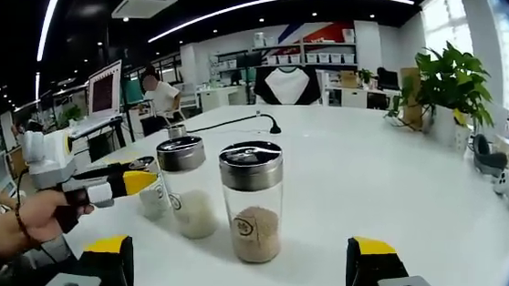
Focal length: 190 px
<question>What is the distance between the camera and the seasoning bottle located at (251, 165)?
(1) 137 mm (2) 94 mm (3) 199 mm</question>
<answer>1</answer>
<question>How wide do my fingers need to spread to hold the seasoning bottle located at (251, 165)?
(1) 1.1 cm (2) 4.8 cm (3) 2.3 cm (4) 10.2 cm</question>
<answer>2</answer>
